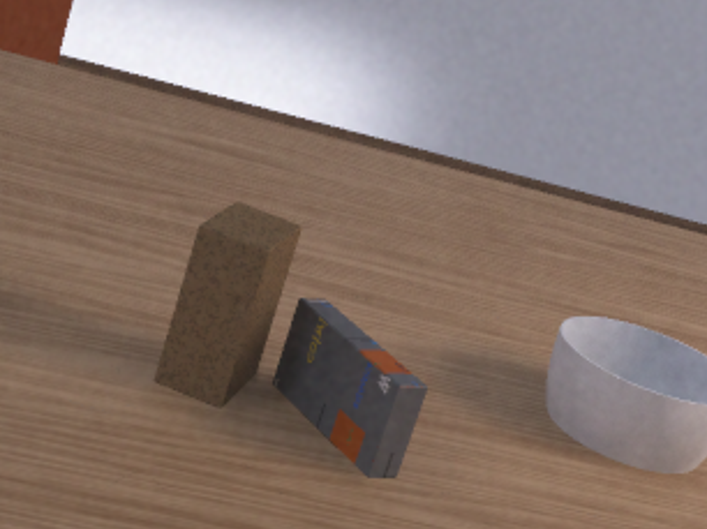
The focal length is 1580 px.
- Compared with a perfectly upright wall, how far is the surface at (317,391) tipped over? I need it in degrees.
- Around 0°
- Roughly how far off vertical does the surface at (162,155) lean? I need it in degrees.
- Around 90°
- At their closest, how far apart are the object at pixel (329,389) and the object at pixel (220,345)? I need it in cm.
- Around 1 cm
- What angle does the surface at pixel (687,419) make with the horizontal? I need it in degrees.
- Around 87°
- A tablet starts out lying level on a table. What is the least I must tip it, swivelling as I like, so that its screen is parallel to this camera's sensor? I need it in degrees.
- Around 72°
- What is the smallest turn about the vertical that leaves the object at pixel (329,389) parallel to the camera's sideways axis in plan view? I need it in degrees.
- Around 57°
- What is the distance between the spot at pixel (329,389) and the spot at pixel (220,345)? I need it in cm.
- Around 6 cm
